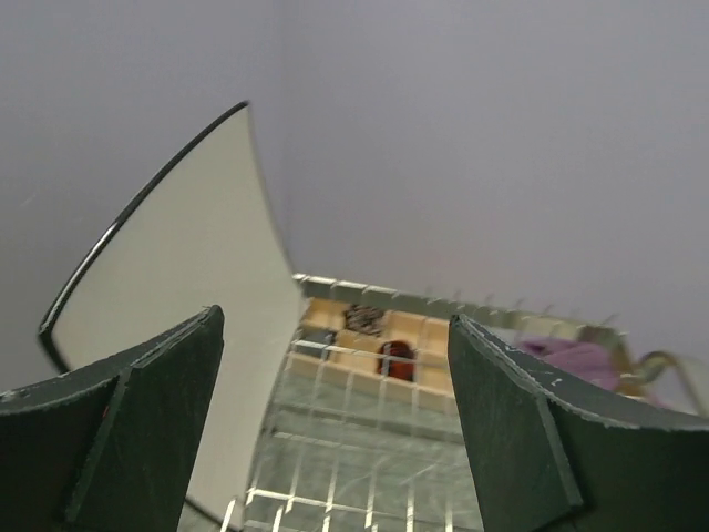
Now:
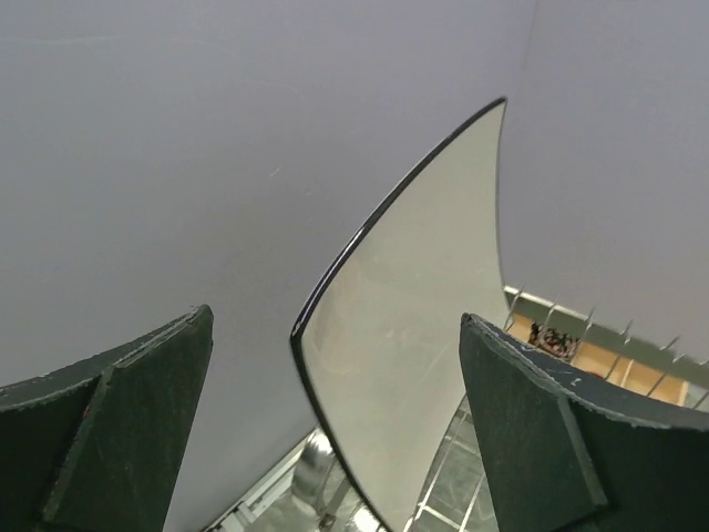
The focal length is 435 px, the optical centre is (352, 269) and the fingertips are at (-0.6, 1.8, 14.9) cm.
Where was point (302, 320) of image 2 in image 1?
[49, 320]
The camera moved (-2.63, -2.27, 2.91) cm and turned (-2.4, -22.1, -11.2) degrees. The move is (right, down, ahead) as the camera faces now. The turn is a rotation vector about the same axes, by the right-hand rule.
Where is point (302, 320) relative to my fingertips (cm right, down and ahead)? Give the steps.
Match in image 1: (49, 320)
Lens distortion: small
With the camera's turn undone = (49, 320) rotated by (2.4, 22.1, 11.2) degrees = (251, 260)
Shift in y = 260 - 320 = -60 px
Pixels from centre = 260 - 269 = -9 px
Depth = (focal length * move down - pixels from centre * move ahead) / shift = (435 * (-2.27) - (-9) * 2.91) / (-60) = (-987.45 - (-26.19)) / (-60) = -961.26 / (-60) = 16.0 cm
Right of the camera = (x - centre x) * depth / focal length = (302 - 352) * 16.0 / 435 = -1.8 cm
Down from the camera = (y - centre y) * depth / focal length = (320 - 269) * 16.0 / 435 = 1.9 cm
From the fingertips = (right, down, depth) - fingertips = (-1.8, 1.9, 16.0) - (-0.6, 1.8, 14.9) = (-1.2, 0.1, 1.1) cm
Between the fingers? maybe
